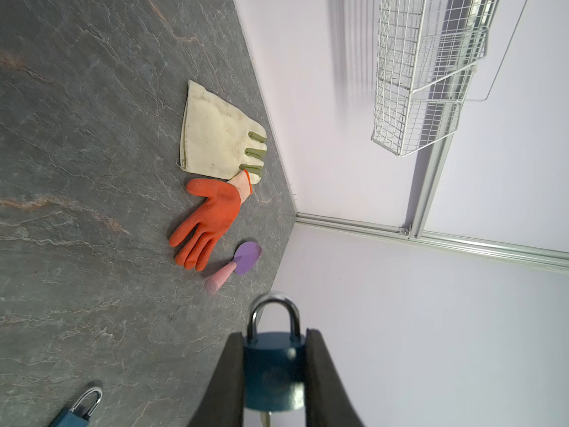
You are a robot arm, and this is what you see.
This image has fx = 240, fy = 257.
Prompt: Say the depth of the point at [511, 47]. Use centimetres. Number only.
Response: 38.9

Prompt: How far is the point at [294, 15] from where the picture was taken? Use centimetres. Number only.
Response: 45.1

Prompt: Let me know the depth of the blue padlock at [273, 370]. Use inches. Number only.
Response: 3.3

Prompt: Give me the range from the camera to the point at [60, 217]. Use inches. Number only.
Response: 9.0

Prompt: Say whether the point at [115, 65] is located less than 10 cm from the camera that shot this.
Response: no

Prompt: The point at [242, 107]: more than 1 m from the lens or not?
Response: no

